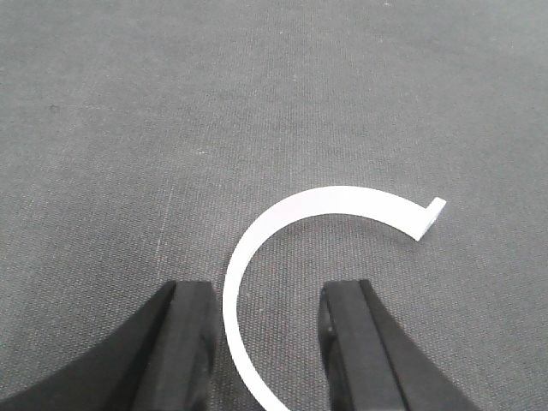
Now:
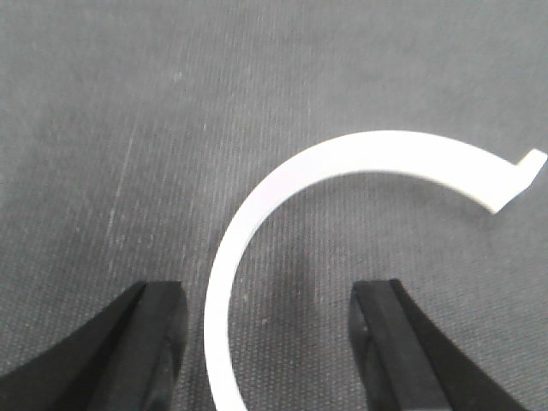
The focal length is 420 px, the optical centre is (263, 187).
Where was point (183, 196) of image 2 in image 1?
[206, 230]
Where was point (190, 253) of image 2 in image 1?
[211, 267]
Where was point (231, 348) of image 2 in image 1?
[239, 327]
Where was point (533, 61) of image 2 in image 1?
[447, 140]
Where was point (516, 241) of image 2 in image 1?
[433, 260]
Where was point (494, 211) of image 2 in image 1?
[416, 240]
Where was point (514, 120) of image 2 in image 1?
[432, 180]
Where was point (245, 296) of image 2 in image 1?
[247, 294]
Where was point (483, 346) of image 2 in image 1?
[409, 327]
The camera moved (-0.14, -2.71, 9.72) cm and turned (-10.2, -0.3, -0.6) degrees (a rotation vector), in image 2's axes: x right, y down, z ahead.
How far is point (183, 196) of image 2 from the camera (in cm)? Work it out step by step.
Same point in image 1: (206, 230)
Lens distortion: small
Corrected for the turn = (206, 230) rotated by (10.2, 0.3, 0.6) degrees = (208, 154)
Shift in y = 154 - 196 = -42 px
Pixels from centre = 154 - 187 = -33 px
Depth = (focal length * move down - pixels from centre * move ahead) / shift = (420 * (-2.71) - (-33) * 9.72) / (-42) = (-1138.2 - (-320.76)) / (-42) = -817.44 / (-42) = 19.5 cm
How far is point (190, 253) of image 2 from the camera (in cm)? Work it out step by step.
Same point in image 1: (211, 267)
Lens distortion: small
Corrected for the turn = (211, 267) rotated by (10.2, 0.3, 0.6) degrees = (214, 191)
Shift in y = 191 - 253 = -62 px
Pixels from centre = 191 - 187 = 4 px
Depth = (focal length * move down - pixels from centre * move ahead) / shift = (420 * (-2.71) - 4 * 9.72) / (-62) = (-1138.2 - 38.88) / (-62) = -1177.08 / (-62) = 19.0 cm
